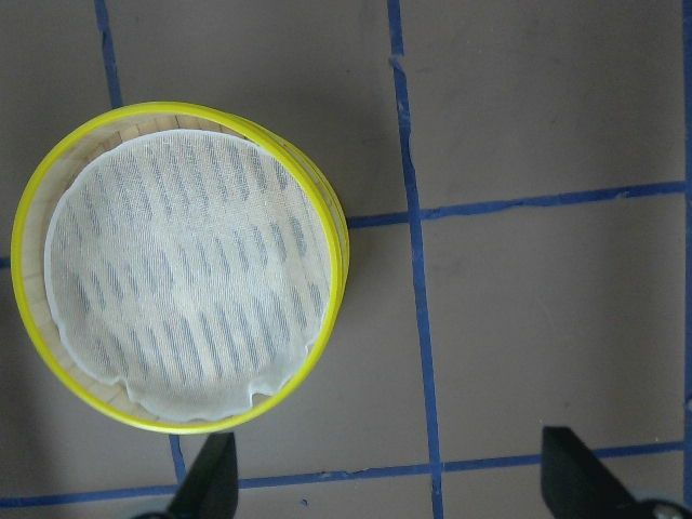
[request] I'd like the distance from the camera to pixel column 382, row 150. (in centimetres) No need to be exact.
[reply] 42 cm
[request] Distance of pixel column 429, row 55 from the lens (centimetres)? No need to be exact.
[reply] 41 cm
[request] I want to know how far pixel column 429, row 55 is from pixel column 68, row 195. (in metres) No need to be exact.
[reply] 0.29 m
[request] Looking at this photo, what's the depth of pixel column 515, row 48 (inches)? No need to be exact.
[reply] 16 in
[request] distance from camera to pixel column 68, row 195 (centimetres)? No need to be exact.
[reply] 35 cm
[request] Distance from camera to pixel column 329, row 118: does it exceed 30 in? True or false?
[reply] False
